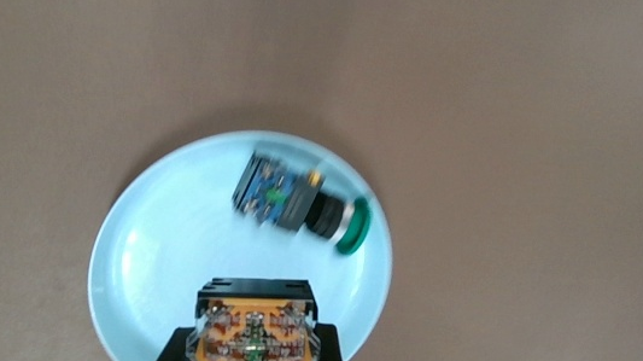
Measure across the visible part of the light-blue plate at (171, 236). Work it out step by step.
Actual size ≈ 17.9 cm
Opposite edges: (92, 258), (389, 241)
Size in pixels = √((389 - 92)² + (258 - 241)²) = 297 px
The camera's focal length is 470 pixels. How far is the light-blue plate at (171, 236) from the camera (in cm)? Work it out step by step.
Depth = focal length × actual size / size in pixels = 470 × 17.9 / 297 = 28.3 cm
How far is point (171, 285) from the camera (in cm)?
29.3
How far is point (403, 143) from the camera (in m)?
0.305
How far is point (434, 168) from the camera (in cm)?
31.4
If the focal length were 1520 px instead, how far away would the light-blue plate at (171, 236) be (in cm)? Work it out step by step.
Depth = focal length × actual size / size in pixels = 1520 × 17.9 / 297 = 91.6 cm
